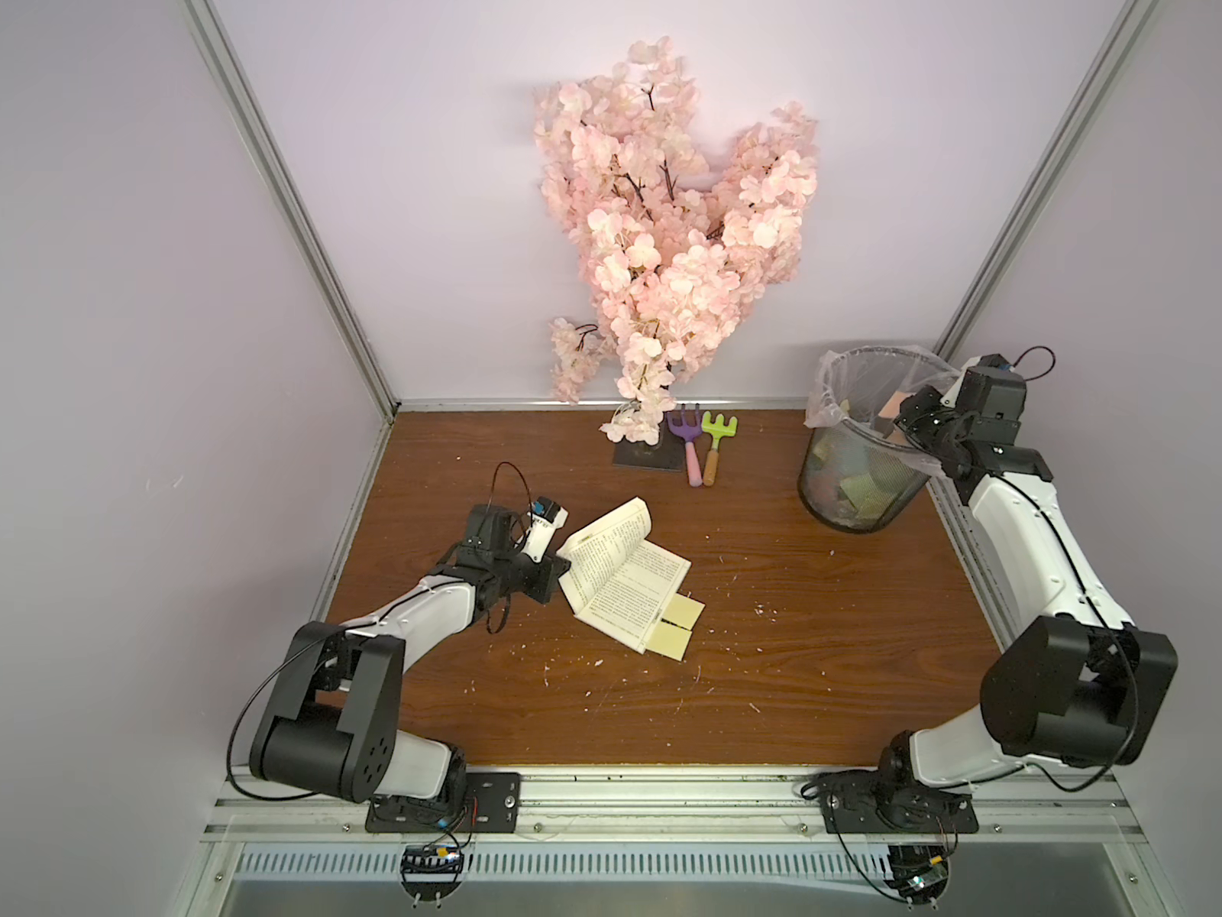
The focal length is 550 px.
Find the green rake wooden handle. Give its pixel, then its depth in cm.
(717, 428), 119.6 cm
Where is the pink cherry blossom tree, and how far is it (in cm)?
(660, 263), 67.4 cm
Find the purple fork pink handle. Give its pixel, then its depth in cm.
(686, 430), 118.4 cm
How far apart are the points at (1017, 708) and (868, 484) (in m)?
0.515
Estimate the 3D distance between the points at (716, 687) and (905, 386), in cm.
59.9
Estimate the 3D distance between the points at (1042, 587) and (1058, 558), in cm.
3.8
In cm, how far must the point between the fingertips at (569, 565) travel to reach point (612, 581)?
8.8
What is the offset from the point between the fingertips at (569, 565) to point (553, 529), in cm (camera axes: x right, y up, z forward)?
-1.7, 7.0, -7.8
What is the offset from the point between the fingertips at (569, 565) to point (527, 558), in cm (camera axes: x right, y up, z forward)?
-5.3, 2.9, -9.9
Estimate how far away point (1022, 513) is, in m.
0.528
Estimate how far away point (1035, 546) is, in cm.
50.0
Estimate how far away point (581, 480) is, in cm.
110.6
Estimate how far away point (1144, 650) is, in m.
0.419
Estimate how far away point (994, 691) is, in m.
0.484
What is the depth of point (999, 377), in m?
0.614
